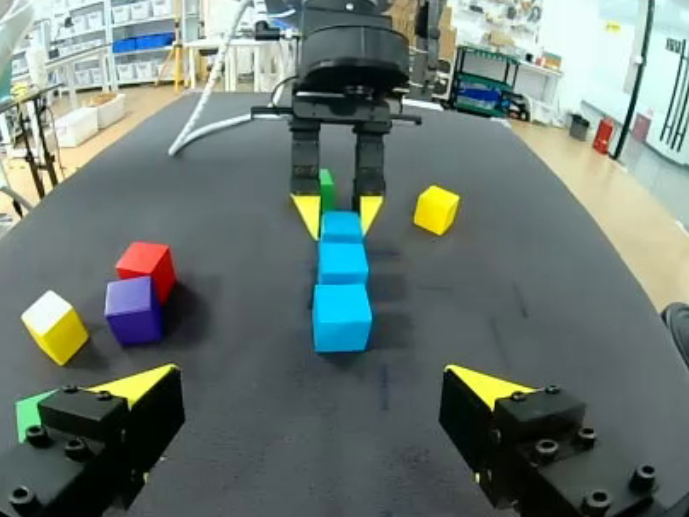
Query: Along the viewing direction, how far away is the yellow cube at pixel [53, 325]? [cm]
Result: ~16.4 cm
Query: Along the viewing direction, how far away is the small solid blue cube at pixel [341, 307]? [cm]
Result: ~20.2 cm
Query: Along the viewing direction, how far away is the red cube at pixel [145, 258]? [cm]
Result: ~22.0 cm
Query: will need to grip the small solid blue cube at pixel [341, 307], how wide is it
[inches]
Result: ~1.3 in
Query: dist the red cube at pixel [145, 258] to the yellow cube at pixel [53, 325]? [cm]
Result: ~7.8 cm
